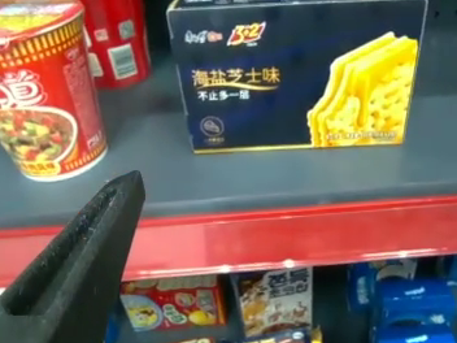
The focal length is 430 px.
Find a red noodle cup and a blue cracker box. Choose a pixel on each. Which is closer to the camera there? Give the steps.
Red noodle cup: pixel (16, 83), depth ≈ 25.5 cm
Blue cracker box: pixel (294, 69), depth ≈ 28.2 cm
Compare the depths: 25.5 < 28.2
Closer: red noodle cup
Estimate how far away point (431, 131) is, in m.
0.340
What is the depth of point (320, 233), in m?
0.285
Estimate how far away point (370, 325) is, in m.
0.608
